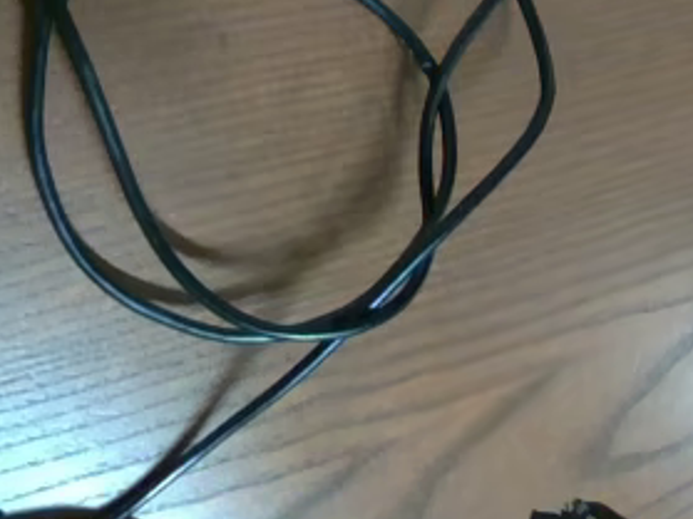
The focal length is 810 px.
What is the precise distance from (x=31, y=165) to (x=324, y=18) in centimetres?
10.2

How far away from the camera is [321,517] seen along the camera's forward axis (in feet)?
0.906

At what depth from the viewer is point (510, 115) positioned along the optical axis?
0.297 meters

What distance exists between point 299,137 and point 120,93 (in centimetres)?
5.8

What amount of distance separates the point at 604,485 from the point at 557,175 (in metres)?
0.133

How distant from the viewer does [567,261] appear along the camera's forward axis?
1.049 feet

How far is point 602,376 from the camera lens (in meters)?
0.337

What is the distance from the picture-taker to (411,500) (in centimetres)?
29.5

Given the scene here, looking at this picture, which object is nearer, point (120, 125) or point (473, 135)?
point (120, 125)

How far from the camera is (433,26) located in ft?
0.903

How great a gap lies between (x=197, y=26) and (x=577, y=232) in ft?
0.553

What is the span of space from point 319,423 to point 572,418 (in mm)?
116

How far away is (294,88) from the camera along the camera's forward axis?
0.825 feet

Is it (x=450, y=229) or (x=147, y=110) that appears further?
(x=450, y=229)

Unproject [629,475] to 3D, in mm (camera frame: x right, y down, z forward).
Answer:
(119, 92, 353)

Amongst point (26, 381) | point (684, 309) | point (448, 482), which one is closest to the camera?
point (26, 381)

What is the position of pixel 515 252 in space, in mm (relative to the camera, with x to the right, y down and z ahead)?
(61, -3, 306)

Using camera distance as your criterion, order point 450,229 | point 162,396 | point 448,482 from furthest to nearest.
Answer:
point 448,482, point 450,229, point 162,396

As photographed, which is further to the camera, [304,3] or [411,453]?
[411,453]

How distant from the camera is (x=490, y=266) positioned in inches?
11.83

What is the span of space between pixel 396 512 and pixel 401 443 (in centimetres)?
2.6

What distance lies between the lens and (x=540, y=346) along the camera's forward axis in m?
0.318

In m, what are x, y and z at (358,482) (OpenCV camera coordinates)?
(0.004, 0.078, 0.282)
